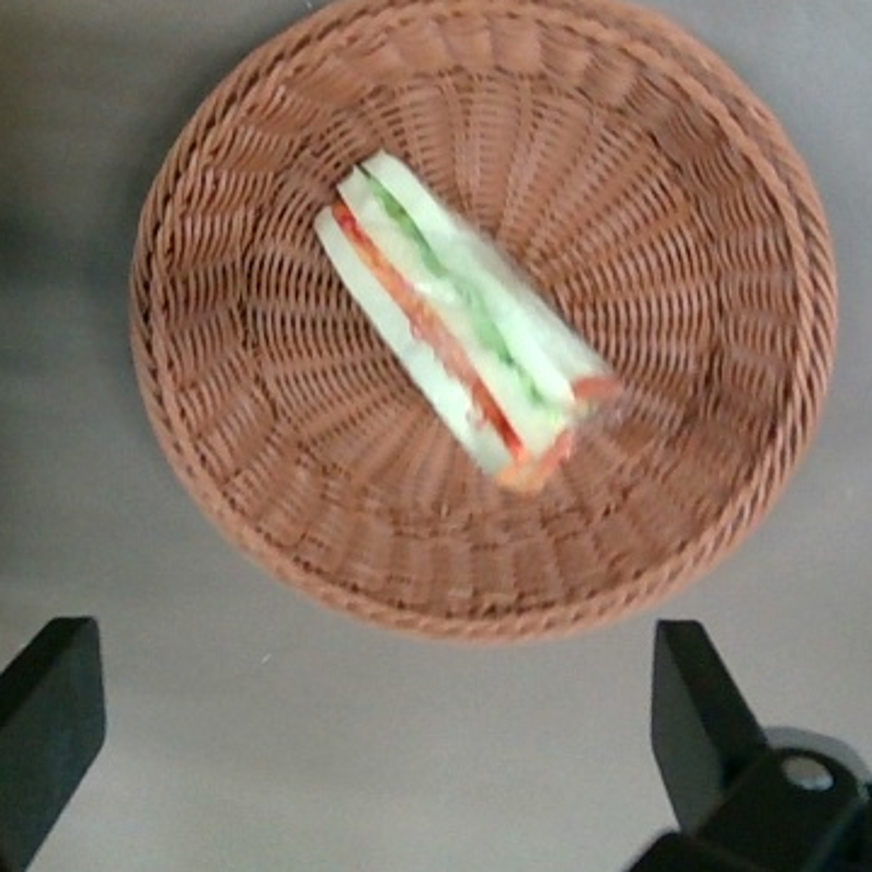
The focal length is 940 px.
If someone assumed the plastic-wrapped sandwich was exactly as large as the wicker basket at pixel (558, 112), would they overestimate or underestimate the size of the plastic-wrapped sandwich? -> overestimate
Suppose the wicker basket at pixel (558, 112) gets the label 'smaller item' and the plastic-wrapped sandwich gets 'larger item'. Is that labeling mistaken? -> yes
